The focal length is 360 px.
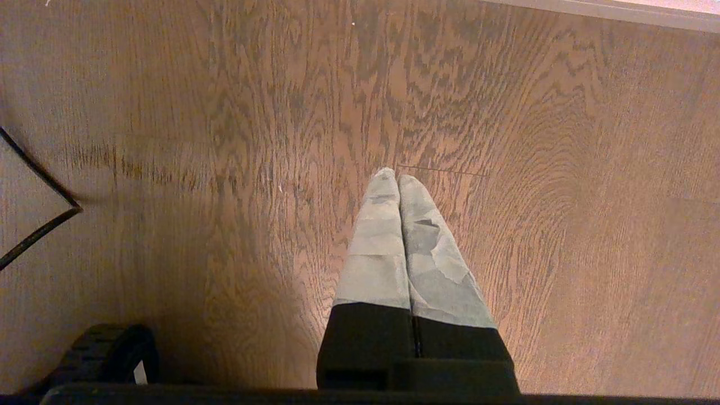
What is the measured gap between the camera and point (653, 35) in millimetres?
482

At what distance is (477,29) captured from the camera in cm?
47.2

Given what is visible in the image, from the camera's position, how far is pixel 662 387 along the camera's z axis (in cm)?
60.8

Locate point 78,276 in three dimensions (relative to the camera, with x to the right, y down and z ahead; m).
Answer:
(-0.435, 0.111, 0.545)

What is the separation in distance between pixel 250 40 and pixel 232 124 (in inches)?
4.38

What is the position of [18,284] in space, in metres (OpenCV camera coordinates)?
(-0.526, 0.124, 0.546)

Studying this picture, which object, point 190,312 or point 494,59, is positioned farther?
point 190,312

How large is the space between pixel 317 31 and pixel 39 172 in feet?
1.431

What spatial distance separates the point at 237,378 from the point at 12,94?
1.707 feet

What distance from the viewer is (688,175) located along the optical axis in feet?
1.731

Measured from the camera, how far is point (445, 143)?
20.00 inches

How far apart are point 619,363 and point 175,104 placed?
0.798 meters

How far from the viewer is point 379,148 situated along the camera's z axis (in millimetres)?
508

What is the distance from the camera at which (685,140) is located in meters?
0.516

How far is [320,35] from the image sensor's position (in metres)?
0.469

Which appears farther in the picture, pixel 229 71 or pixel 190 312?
pixel 190 312

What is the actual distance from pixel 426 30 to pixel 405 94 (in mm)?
85

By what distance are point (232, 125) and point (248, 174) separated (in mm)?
70

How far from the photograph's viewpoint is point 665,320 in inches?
22.83

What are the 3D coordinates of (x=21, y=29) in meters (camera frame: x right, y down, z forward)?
(-0.436, -0.222, 0.457)
